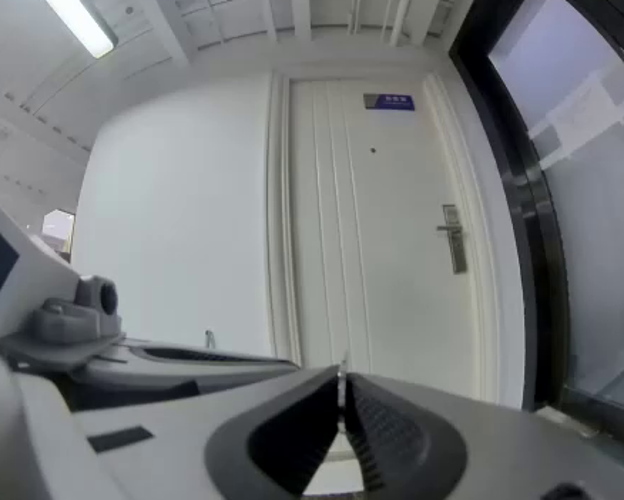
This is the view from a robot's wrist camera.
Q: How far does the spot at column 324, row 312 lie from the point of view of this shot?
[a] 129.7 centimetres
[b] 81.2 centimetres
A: [b] 81.2 centimetres
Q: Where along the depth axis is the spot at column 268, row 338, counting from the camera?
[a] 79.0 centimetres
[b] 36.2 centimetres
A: [a] 79.0 centimetres
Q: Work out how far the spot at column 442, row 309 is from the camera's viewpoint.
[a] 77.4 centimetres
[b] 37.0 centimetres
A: [a] 77.4 centimetres
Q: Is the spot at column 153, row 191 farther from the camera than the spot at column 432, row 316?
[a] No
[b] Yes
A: [b] Yes
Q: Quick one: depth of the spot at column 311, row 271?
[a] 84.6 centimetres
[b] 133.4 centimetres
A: [a] 84.6 centimetres
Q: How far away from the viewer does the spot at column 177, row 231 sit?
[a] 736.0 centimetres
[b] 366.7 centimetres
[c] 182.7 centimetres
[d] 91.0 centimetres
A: [d] 91.0 centimetres
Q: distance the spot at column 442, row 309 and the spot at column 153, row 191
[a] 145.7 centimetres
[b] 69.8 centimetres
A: [a] 145.7 centimetres
